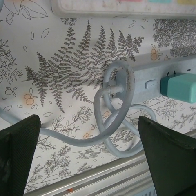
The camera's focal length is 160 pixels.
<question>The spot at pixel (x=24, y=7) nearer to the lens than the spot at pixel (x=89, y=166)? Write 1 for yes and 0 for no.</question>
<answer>1</answer>
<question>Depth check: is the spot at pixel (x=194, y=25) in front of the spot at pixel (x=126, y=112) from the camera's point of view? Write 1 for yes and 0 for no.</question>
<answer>0</answer>
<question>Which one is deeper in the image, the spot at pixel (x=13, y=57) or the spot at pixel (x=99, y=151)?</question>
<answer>The spot at pixel (x=99, y=151)</answer>
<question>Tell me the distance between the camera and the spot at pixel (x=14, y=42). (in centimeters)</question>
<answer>15.4cm</answer>
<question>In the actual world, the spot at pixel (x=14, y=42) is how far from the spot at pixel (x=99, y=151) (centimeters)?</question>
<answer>18.9cm</answer>
